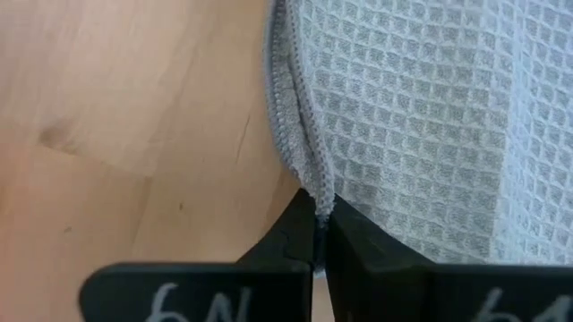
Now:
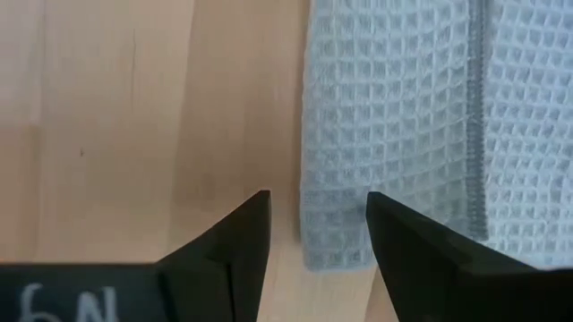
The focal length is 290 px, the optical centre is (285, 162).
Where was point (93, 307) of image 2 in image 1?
on the gripper
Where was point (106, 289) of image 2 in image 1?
on the gripper
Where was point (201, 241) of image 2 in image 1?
on the gripper
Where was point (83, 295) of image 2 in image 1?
on the gripper
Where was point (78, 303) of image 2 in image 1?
on the gripper
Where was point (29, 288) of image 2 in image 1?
on the gripper
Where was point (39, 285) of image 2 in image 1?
on the gripper
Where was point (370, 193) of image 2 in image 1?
on the gripper
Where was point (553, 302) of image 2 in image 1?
on the gripper
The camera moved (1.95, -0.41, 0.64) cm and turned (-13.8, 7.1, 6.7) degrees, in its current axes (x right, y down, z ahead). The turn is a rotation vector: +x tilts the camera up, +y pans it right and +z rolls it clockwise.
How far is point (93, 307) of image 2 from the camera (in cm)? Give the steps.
In image 1: it moves with the camera, so can't triangulate
Estimated depth ≈ 3.8 cm
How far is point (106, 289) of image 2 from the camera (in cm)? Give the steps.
In image 1: it moves with the camera, so can't triangulate
Estimated depth ≈ 3.7 cm
